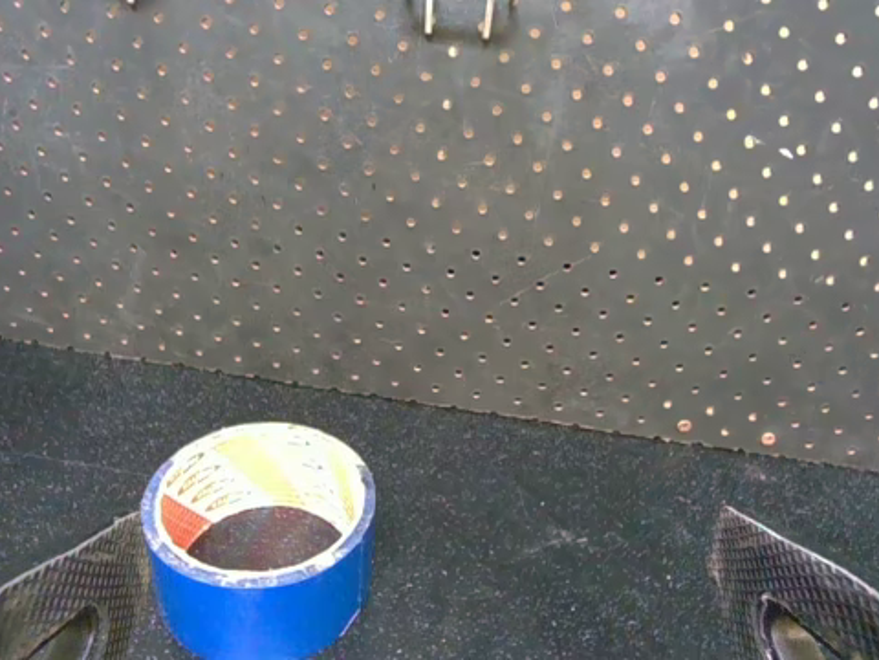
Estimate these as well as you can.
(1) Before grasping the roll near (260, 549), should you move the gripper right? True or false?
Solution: False
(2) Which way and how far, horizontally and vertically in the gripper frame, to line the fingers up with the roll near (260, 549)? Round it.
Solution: Left: 8 cm, then down: 14 cm
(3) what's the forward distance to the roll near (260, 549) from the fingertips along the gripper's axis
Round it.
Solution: 12 cm
